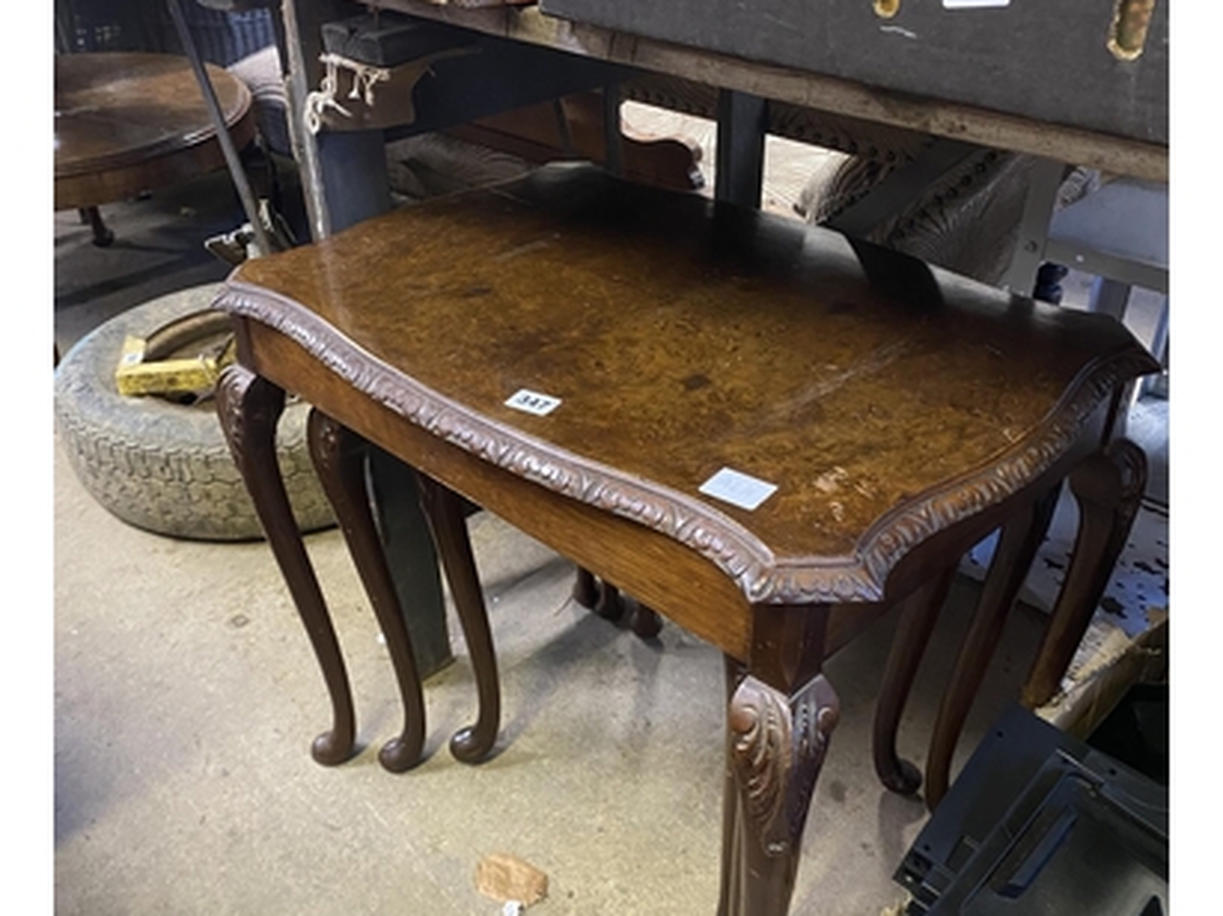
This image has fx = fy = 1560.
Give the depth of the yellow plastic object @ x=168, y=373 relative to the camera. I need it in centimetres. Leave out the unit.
211.0
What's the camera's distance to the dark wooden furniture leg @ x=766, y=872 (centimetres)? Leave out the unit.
117.7
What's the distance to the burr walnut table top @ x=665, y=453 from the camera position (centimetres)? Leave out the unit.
113.8
